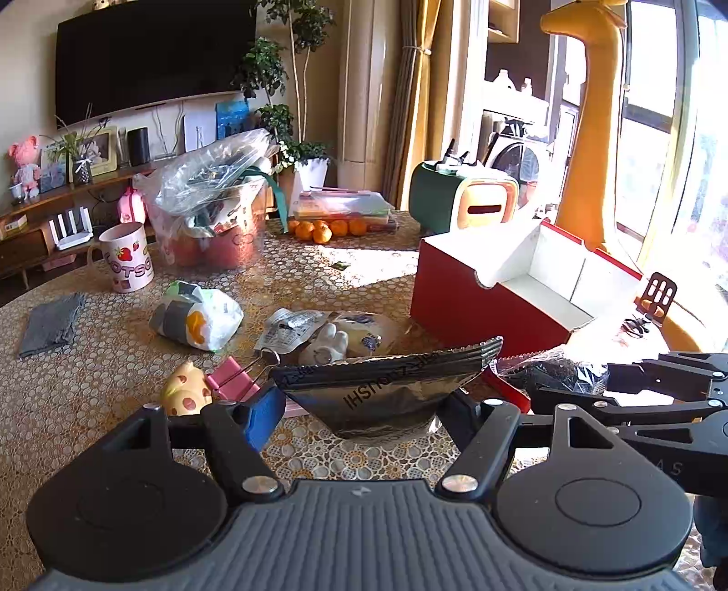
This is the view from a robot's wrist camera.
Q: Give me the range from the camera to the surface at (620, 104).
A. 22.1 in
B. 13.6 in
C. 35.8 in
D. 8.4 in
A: A. 22.1 in
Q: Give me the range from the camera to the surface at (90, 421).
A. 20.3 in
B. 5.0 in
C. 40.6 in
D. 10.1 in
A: D. 10.1 in
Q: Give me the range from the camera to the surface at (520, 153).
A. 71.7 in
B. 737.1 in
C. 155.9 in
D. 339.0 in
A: A. 71.7 in
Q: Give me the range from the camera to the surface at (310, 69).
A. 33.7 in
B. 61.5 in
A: B. 61.5 in
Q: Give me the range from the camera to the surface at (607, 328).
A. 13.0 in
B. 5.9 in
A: A. 13.0 in
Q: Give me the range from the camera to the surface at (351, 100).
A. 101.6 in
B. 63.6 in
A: B. 63.6 in
